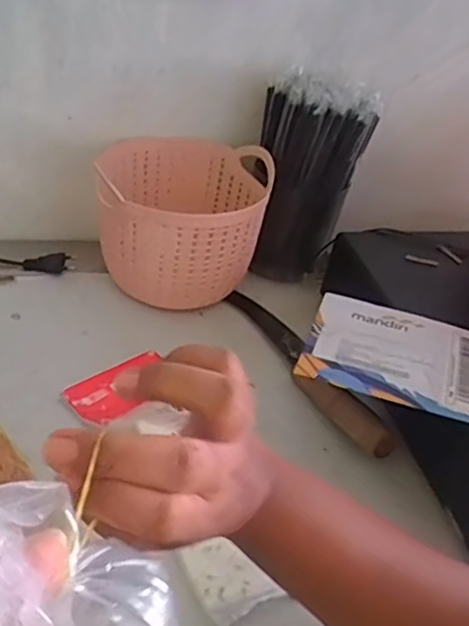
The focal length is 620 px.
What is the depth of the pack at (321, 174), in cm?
67.4
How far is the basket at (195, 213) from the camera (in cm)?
66.5
